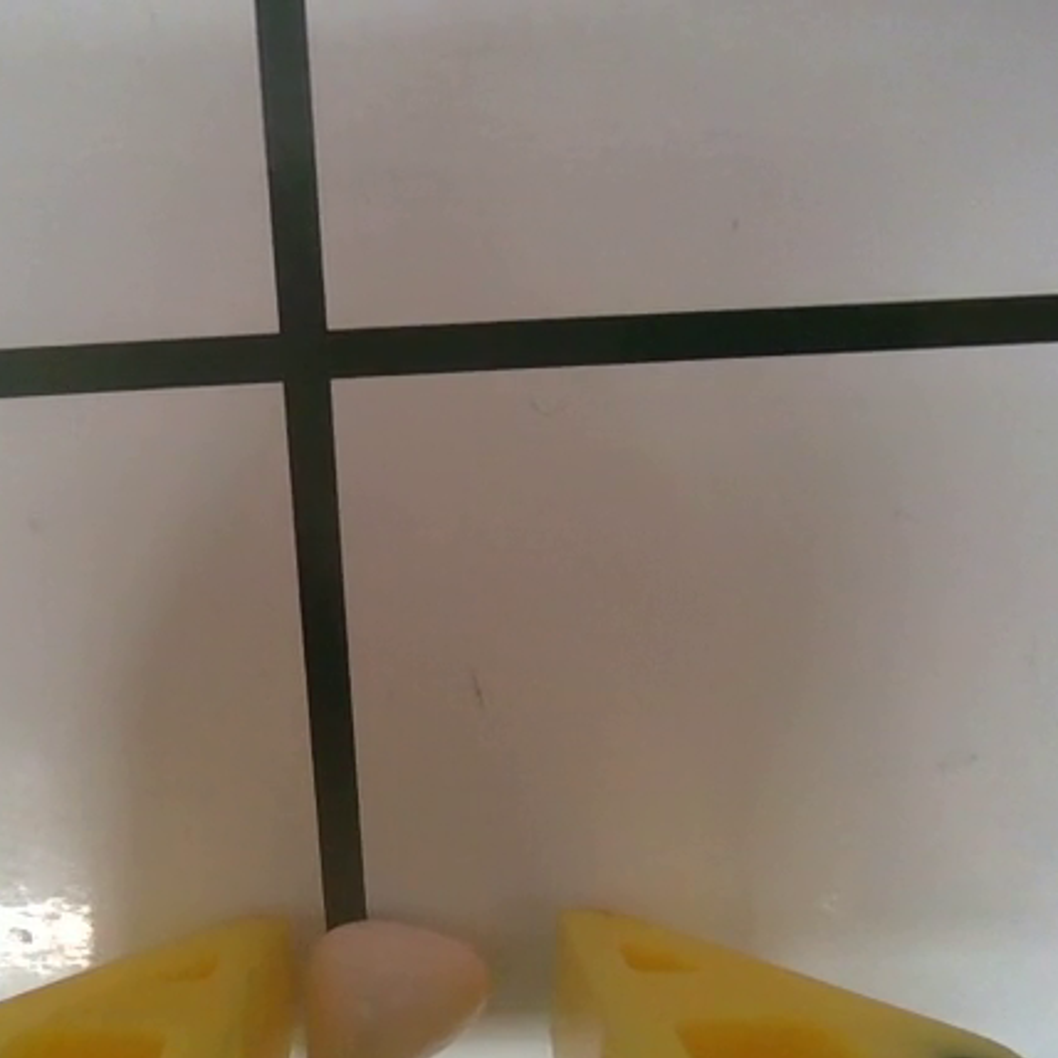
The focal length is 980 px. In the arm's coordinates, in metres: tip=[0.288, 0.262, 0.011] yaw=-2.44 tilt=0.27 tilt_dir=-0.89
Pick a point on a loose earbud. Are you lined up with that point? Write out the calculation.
Loose earbud: at (394, 982)
Where the gripper would land: (418, 963)
Gap right in the picture ≈ -0.003 m
Gap up in the picture ≈ -0.002 m
Picture right, in the arm's axes = (cos(yaw), sin(yaw)) = (cos(-2.44), sin(-2.44)) = (-0.764, -0.645)
Picture up, in the arm's axes = (-sin(yaw), cos(yaw)) = (0.645, -0.764)
Move = gap right · picture right + gap up · picture up = -0.003 · (-0.764, -0.645) + (-0.002) · (0.645, -0.764) = (0.001, 0.003) m
New position = tip + move = (0.288, 0.262) + (0.001, 0.003) = (0.289, 0.265) m
Distance to move = √(0.001² + 0.003²) = 0.003 m
Lined up (within 0.02 m)? 0.003 < 0.02, so yes
